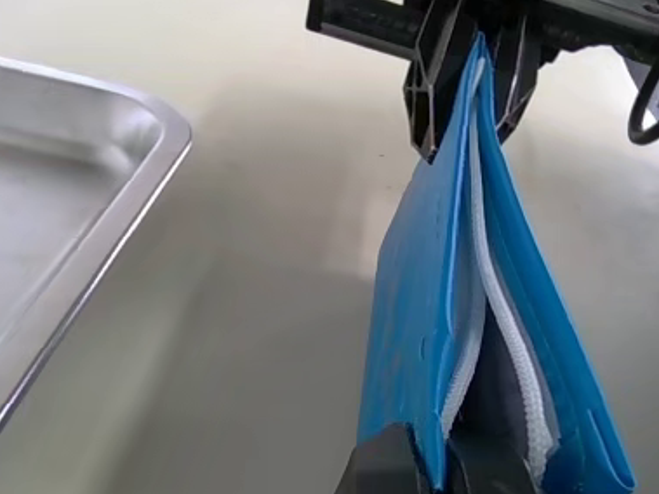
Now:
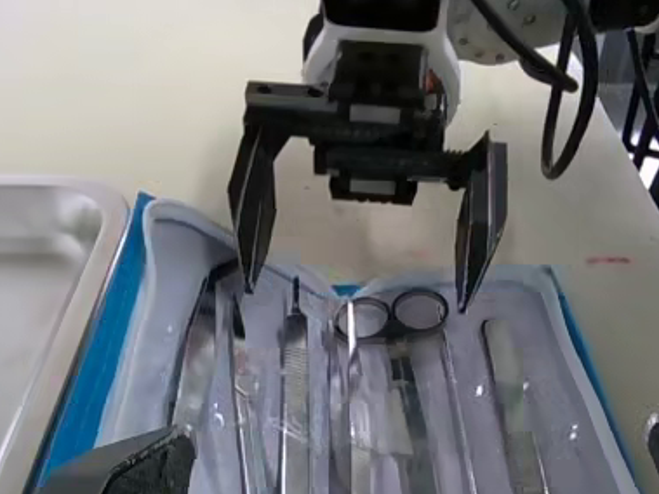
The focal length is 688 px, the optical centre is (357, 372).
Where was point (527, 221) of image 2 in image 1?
[601, 247]
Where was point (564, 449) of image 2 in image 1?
hidden
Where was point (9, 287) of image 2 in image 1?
[41, 187]
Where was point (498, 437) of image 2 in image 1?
hidden
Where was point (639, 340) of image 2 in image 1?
out of view
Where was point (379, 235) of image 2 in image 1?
hidden
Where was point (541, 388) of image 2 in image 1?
hidden
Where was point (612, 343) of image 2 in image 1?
out of view
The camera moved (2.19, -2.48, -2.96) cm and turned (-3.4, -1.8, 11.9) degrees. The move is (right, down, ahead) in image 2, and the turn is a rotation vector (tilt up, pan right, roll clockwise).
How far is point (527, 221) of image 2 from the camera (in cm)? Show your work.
Match in image 1: (601, 247)
Lens distortion: small
Corrected for the turn = (601, 247) rotated by (3.4, 1.8, -11.9) degrees = (593, 151)
Disparity in y = 151 − 221 = -70 px
Pixels from centre = 151 − 372 = -221 px
Depth = (focal length × move down − pixels from centre × move ahead) ÷ disparity = (688 × (-2.48) − (-221) × (-2.96)) ÷ (-70) = (-1706.24 − 654.16) ÷ (-70) = -2360.4 ÷ (-70) = 33.7 cm
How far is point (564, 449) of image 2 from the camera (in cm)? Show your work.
Match in image 1: hidden, so can't triangulate
Depth by eye ≈ 23.0 cm
